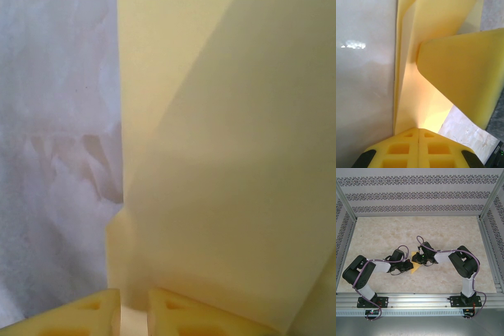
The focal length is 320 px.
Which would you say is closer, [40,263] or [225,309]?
[225,309]

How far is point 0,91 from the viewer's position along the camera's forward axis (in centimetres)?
13.7

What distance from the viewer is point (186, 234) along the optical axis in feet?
0.261

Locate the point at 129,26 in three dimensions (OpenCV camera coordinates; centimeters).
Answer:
(-1.0, -3.6, 8.3)

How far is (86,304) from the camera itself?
0.076m

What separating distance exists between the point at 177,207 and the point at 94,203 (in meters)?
0.037

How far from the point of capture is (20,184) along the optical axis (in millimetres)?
139

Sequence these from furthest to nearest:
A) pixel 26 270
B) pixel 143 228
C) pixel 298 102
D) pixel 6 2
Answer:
1. pixel 26 270
2. pixel 6 2
3. pixel 143 228
4. pixel 298 102

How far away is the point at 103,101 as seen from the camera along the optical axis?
0.094m

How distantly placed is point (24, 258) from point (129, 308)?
0.077 m

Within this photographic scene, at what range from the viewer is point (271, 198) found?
65 mm

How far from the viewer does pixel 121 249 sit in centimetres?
9.7

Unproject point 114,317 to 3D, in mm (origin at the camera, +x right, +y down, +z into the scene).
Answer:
(-13, 35, 74)

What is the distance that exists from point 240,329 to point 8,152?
0.402ft

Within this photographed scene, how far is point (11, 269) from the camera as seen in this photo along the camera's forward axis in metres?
0.164

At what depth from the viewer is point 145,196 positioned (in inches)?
3.41

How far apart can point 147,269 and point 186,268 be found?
1.5cm

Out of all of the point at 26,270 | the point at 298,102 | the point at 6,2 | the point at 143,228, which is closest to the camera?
the point at 298,102

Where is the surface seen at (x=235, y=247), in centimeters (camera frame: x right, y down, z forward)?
(1.5, 1.7, 7.2)

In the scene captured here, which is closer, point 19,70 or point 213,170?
point 213,170

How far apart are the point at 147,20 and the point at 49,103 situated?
0.171 feet

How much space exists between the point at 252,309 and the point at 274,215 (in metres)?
0.022
